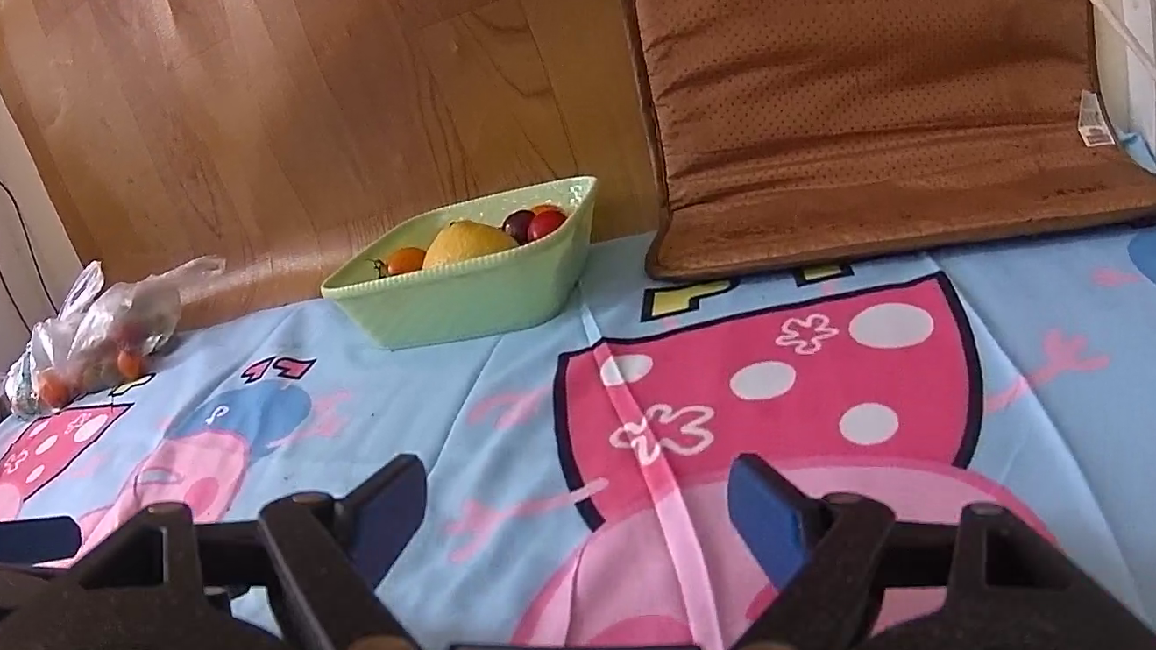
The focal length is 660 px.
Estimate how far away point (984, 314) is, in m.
0.258
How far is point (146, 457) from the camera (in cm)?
36.9
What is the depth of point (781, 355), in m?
0.286
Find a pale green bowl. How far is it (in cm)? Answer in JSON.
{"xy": [468, 298], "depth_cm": 38.0}
